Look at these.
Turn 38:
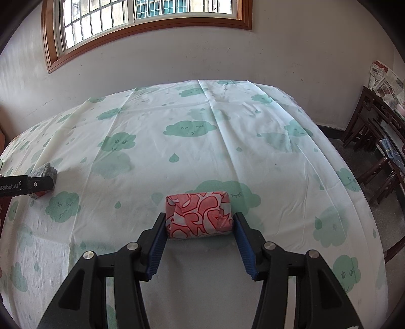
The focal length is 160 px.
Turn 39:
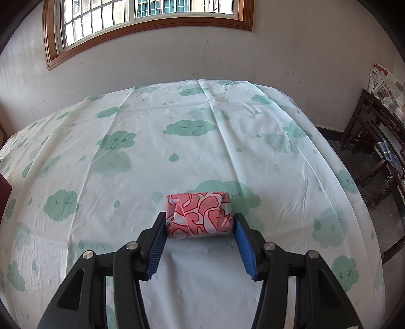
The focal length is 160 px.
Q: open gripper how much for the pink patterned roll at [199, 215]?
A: About 32 mm, judging by the image.
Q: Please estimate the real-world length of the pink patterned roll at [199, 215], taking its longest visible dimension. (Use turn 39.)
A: 47 mm, roughly.
